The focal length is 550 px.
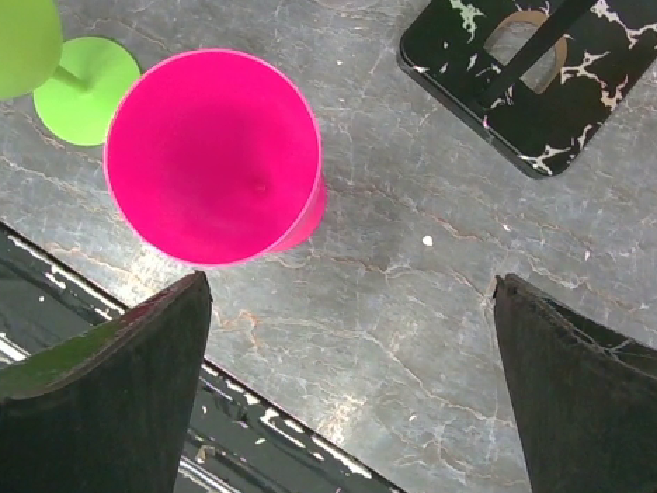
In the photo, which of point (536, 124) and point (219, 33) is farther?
point (219, 33)

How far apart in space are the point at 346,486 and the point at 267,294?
14.0 cm

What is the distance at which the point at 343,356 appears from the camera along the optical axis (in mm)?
373

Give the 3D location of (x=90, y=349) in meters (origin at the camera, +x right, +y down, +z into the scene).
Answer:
(-0.041, 0.018, 0.097)

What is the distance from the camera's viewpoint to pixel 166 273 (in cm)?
37.7

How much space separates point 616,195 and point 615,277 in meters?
0.06

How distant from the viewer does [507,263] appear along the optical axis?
0.37m

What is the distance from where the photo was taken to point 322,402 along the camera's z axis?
0.37m

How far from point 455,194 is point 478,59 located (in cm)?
9.0

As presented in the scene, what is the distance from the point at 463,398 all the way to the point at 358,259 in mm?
119

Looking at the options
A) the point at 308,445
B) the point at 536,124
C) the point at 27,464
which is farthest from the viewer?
the point at 308,445

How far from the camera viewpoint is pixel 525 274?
370 millimetres

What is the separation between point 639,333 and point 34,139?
1.430ft

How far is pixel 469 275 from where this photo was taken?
0.37 meters

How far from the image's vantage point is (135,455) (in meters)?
0.10

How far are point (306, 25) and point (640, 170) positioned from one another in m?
0.25

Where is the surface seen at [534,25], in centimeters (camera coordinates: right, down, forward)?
(13.7, -14.7, 35.3)

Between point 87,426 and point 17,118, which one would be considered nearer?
point 87,426

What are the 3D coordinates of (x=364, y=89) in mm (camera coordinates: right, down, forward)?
(25, -108, 372)

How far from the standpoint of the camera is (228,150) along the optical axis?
29.1 cm

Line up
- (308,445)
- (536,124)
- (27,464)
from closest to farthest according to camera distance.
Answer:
(27,464), (536,124), (308,445)

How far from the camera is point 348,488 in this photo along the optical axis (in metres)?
0.37
